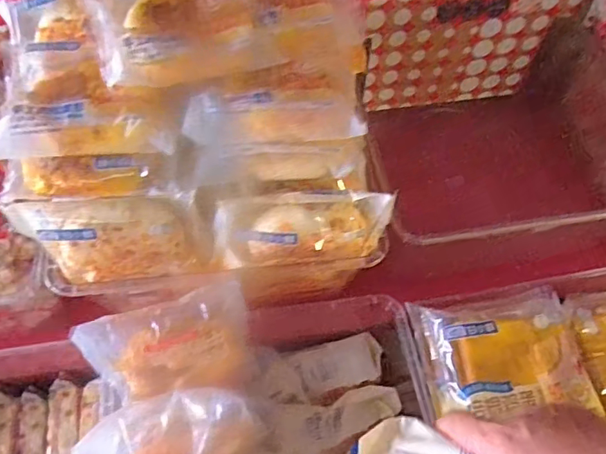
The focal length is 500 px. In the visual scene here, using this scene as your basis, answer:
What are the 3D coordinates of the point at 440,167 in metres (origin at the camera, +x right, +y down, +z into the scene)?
(0.223, -0.096, 0.811)

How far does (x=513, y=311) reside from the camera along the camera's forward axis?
51.4 centimetres

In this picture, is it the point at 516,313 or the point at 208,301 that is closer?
the point at 208,301

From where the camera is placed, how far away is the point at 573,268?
2.276ft

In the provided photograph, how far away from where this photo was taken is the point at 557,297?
0.53 m

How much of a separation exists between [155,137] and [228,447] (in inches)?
9.80

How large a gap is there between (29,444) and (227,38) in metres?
0.44

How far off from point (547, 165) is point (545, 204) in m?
0.06

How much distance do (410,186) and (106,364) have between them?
56.2 centimetres

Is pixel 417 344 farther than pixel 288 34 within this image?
Yes

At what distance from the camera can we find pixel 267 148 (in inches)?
14.88

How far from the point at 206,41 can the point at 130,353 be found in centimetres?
27.4

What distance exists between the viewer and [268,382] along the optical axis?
539mm

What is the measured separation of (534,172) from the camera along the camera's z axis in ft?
2.40

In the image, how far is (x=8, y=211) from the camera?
37.8cm

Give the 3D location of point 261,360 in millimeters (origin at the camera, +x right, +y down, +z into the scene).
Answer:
(-46, 146, 549)

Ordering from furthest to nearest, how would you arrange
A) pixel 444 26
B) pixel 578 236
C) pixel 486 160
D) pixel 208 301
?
1. pixel 486 160
2. pixel 578 236
3. pixel 444 26
4. pixel 208 301

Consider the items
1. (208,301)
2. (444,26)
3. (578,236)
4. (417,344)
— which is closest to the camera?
(208,301)

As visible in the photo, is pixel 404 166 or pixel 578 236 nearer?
pixel 578 236

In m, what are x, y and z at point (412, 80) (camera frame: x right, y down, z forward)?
(0.144, -0.195, 0.664)

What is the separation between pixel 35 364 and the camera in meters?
0.58

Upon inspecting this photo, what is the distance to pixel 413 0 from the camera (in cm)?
55.5

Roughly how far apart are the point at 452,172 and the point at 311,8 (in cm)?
45.8
